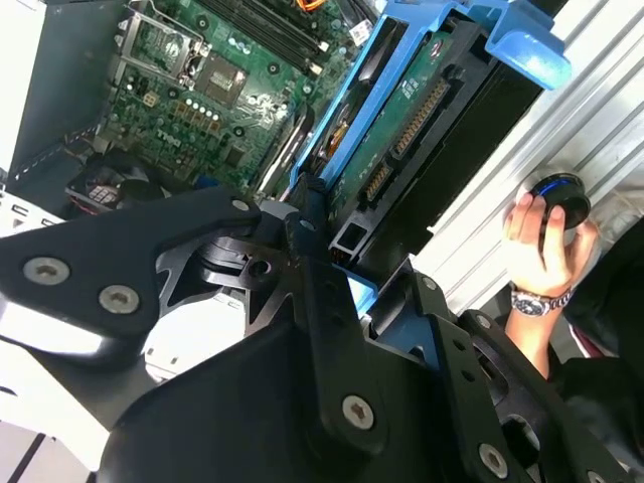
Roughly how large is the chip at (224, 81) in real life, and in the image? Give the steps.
Actual size ~ 4.1 cm
Edge pixels: (202, 69), (240, 91)
Apparent size = sqrt((240 - 202)**2 + (91 - 69)**2) = 44 px
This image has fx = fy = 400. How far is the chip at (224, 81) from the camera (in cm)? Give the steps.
Depth = focal length * actual size / apparent size = 400 * 4.1 / 44 = 37.3 cm
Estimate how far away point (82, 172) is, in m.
0.331
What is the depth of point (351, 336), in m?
0.079
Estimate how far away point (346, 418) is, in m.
0.062
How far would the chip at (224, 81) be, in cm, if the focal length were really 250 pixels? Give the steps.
Depth = focal length * actual size / apparent size = 250 * 4.1 / 44 = 23.3 cm
